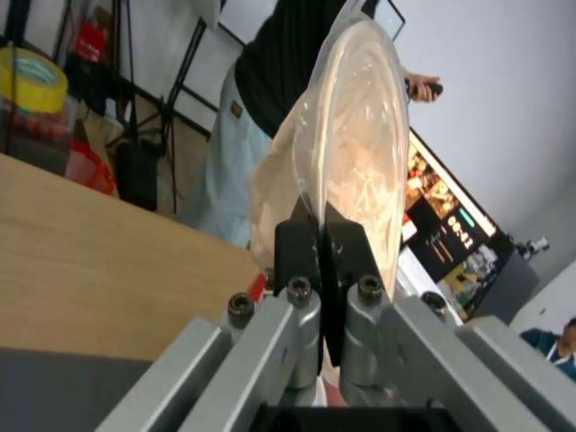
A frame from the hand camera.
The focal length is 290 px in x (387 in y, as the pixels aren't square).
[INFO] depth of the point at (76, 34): 1.90 m
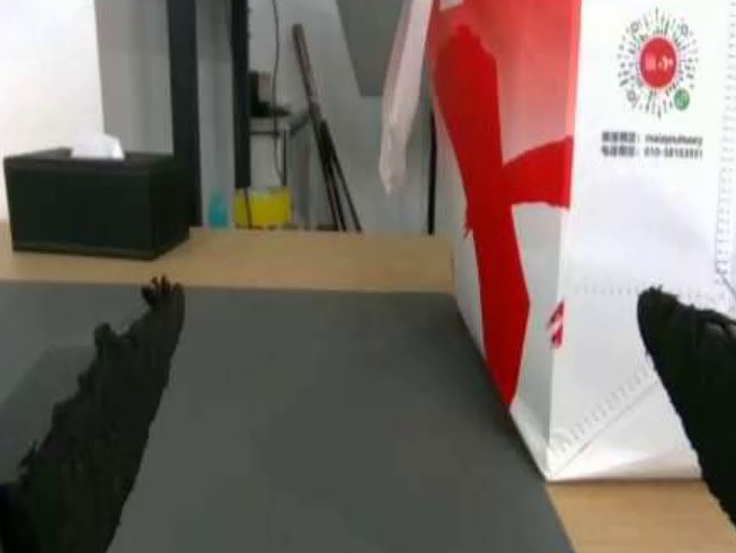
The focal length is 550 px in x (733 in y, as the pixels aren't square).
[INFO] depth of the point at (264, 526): 0.32 m
